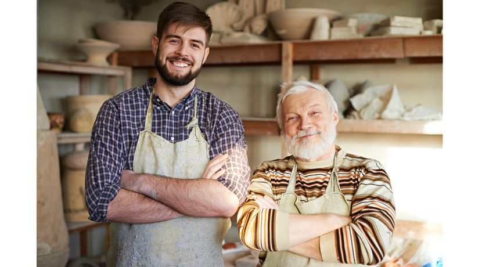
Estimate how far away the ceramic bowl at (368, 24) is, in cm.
272.3
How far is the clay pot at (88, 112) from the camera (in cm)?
302.9
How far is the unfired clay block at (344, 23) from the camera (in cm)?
261.5
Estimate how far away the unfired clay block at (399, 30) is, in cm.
243.9
